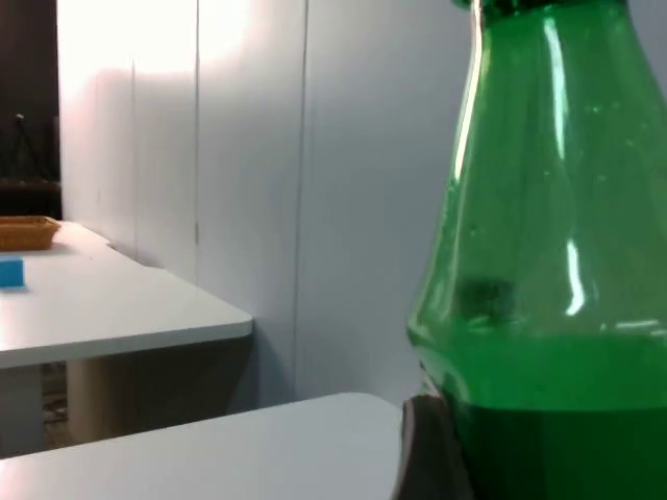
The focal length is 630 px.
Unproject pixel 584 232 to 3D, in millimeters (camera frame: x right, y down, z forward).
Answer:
(35, -5, 89)

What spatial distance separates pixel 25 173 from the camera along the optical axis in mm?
3931

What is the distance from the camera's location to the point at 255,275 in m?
1.051

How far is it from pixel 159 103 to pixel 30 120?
9.737ft

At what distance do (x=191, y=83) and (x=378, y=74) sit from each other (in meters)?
0.583

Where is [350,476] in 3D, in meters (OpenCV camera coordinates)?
(0.017, 0.191, 0.583)

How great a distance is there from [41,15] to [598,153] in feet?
14.322

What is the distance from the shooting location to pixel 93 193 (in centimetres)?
191.0

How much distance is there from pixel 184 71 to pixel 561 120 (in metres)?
1.230

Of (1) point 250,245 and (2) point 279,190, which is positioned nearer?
(2) point 279,190

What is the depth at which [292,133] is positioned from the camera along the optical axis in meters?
0.914

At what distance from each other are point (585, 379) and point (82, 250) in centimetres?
168.2

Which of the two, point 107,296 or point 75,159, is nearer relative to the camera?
point 107,296

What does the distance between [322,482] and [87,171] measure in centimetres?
163.9

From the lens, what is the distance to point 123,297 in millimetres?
1174

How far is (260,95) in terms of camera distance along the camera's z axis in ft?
3.227

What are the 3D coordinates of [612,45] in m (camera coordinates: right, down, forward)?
(0.040, -0.032, 0.092)

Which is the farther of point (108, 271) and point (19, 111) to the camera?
point (19, 111)

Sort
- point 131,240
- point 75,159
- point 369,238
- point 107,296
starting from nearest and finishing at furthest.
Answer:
1. point 369,238
2. point 107,296
3. point 131,240
4. point 75,159

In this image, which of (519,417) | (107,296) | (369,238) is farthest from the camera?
(107,296)

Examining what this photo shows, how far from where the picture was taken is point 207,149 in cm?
117.3

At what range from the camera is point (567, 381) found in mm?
88

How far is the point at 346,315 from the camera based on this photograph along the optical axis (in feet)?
2.738
